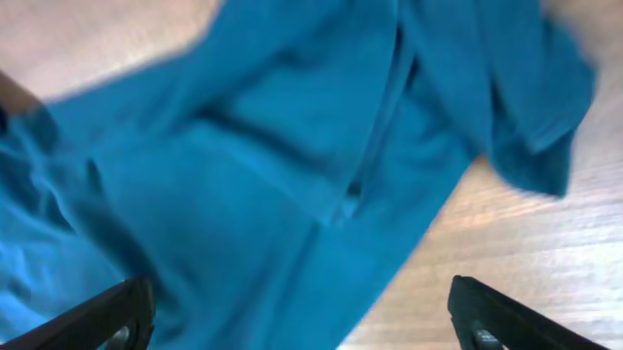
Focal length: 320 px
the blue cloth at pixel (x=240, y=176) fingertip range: 173 mm
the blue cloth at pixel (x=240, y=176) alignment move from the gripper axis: left 56 mm, down 37 mm
